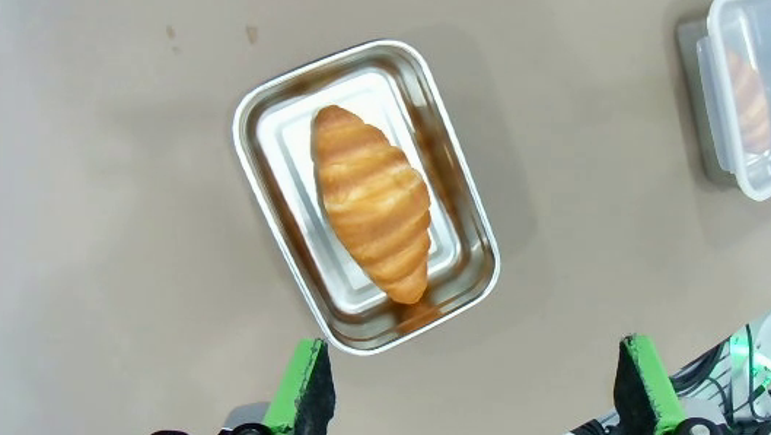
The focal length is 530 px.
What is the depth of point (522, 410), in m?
0.444
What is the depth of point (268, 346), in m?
0.362
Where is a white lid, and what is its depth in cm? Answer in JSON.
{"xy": [751, 53], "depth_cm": 47.5}
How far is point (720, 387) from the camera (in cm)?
73.6
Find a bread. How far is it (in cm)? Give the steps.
Pixel: (375, 196)
Edge pixels: (315, 121), (426, 270)
Size in pixels = sqrt((426 - 315)^2 + (270 - 121)^2) = 186 px
True size: about 12.6 cm
Depth = focal length * true size / size in pixels = 530 * 12.6 / 186 = 35.9 cm
